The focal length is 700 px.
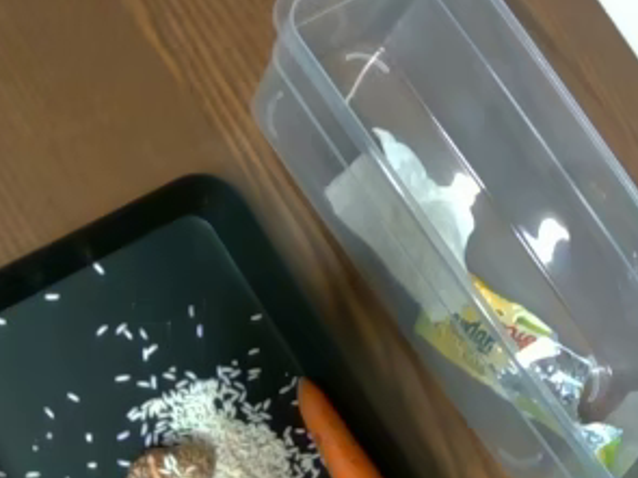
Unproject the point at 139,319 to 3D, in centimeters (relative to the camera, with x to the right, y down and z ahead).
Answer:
(-9.6, 4.3, 37.6)

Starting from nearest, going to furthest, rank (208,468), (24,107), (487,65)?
(208,468), (24,107), (487,65)

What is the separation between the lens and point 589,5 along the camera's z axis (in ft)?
1.911

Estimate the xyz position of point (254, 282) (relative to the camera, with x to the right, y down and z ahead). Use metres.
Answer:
(-0.037, 0.025, 0.401)

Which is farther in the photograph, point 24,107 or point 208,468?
point 24,107

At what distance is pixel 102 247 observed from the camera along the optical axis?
37.7 centimetres

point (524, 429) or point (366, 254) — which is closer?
point (524, 429)

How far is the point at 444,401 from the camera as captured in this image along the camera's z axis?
1.397 ft

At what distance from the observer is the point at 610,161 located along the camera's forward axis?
0.400m

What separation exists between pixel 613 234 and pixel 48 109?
33.4 cm

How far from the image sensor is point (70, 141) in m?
0.392

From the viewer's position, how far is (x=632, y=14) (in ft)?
1.865

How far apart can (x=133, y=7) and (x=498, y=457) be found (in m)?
0.352

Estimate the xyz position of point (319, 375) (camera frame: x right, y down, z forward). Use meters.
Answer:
(0.000, 0.078, 0.397)

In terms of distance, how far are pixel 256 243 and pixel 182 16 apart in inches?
6.06

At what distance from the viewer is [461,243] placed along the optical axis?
461 mm

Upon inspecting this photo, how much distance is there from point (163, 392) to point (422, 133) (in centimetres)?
24.0

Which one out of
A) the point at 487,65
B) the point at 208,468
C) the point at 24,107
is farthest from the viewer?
the point at 487,65

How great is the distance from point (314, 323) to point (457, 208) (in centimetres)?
13.6

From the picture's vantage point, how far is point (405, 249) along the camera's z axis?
1.211 feet

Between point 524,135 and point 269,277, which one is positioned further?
point 524,135

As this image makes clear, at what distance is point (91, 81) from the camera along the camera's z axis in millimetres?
407

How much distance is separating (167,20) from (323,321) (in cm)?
20.6
